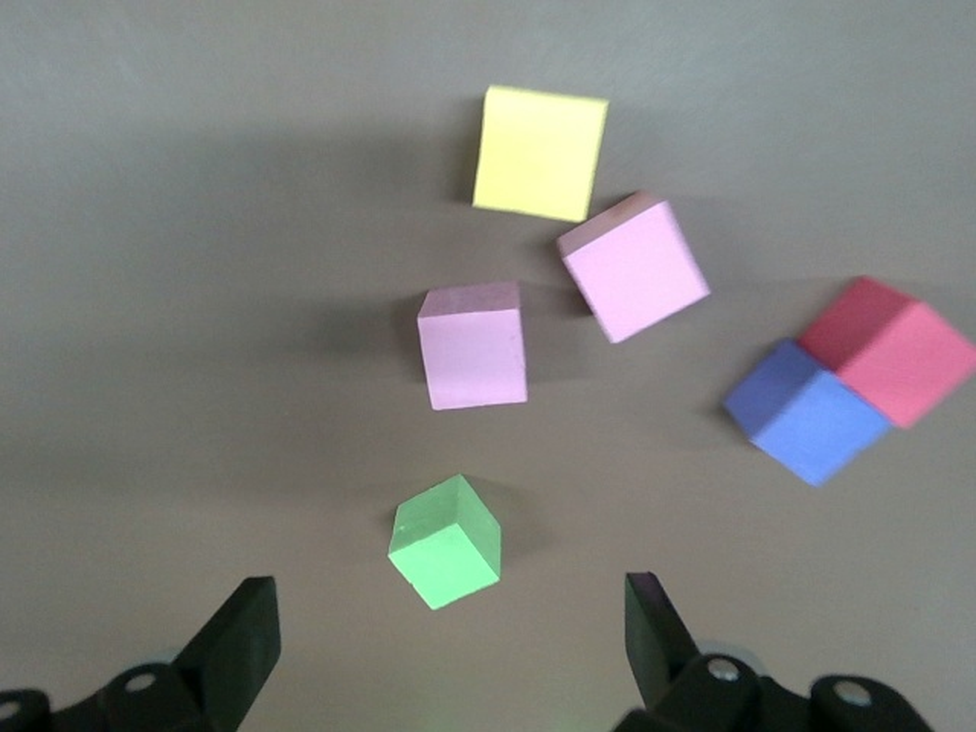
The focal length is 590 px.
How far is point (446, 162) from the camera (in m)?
0.366
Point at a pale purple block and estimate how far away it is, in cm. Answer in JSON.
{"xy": [468, 327], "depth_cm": 35.0}
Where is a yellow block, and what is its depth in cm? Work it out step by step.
Pixel: (540, 138)
Edges: (530, 214), (547, 93)
Span in the image = sqrt((547 - 530)**2 + (214 - 93)**2) = 122 px
True span ~ 6.1 cm
Distance from the camera = focal length * true span / span in the image = 590 * 6.1 / 122 = 29.5 cm
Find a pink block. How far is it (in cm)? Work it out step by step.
Pixel: (629, 260)
Edges: (604, 212), (663, 318)
Span in the image = sqrt((663 - 604)**2 + (318 - 212)**2) = 121 px
True span ~ 7.3 cm
Distance from the camera = focal length * true span / span in the image = 590 * 7.3 / 121 = 35.6 cm
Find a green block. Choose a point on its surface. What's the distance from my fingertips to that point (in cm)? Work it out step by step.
Where the fingertips would meet: at (453, 583), depth ~ 16.4 cm
Green block: at (446, 548), depth ~ 41.6 cm
Ahead = object depth - fingertip depth = 41.6 - 16.4 = 25.2 cm
Right of the fingertips ~ -2.2 cm
Down from the fingertips ~ 6.7 cm
Straight-line distance = sqrt(ahead**2 + right**2 + down**2) = sqrt(25.2**2 + (-2.2)**2 + 6.7**2) = 26.2 cm
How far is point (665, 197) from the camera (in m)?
0.368
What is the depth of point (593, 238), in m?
0.330
